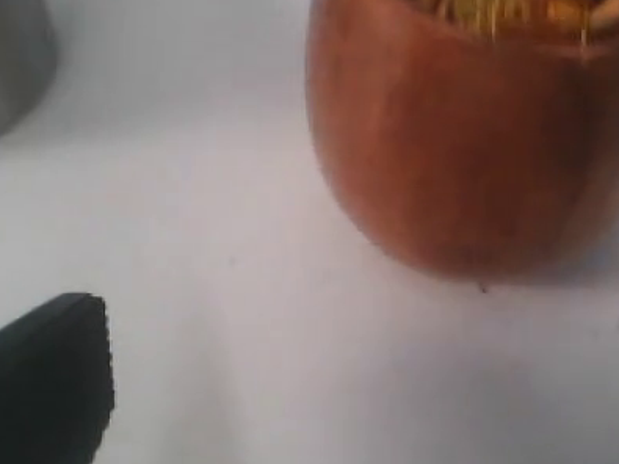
- jaw alignment to the brown wooden cup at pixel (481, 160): right by 0.4 inches, up by 1.0 inches
- the brown wooden cup z-depth: 4.8 inches
